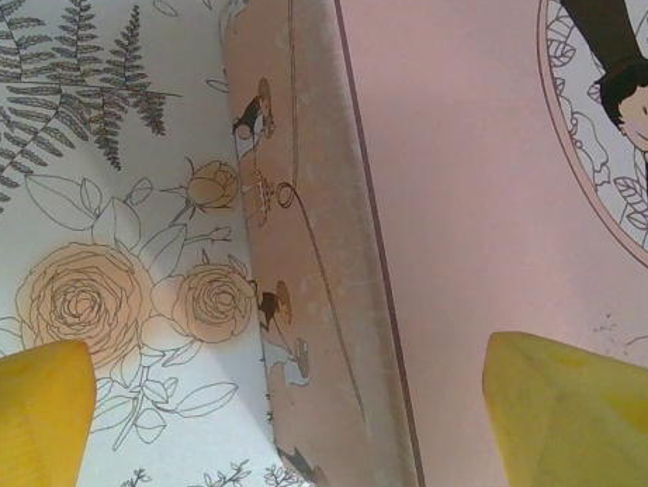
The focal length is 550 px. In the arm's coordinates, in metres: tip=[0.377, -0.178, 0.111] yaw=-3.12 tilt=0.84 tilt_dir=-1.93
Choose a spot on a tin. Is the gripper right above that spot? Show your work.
Tin: at (456, 176)
Going straight down, the gripper lands at: (179, 354)
Gap right in the picture ≈ 0.043 m
Gap up in the picture ≈ 0.039 m
Picture right, in the arm's axes = (cos(yaw), sin(yaw)) = (cos(-3.12), sin(-3.12)) = (-1.000, -0.022)
Picture up, in the arm's axes = (-sin(yaw), cos(yaw)) = (0.022, -1.000)
Move = gap right * picture right + gap up * picture up = 0.043 * (-1.000, -0.022) + 0.039 * (0.022, -1.000) = (-0.042, -0.040) m
Goal = tip + move = (0.377, -0.178) + (-0.042, -0.040) = (0.335, -0.218) m
Distance to move = sqrt((-0.042)^2 + (-0.040)^2) = 0.058 m
Lined up (within 0.02 m)? 0.058 >= 0.02, so no
